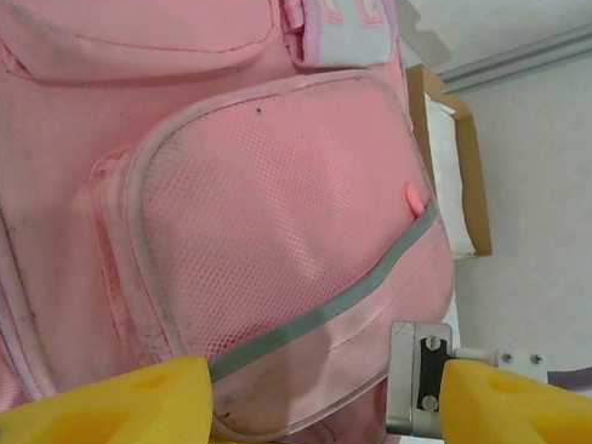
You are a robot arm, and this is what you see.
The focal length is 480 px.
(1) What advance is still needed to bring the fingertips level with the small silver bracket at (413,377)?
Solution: That'd be 4.9 cm.
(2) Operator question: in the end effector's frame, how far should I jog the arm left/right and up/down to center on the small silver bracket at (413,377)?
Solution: Go 2.9 cm to the right and 4.9 cm down.
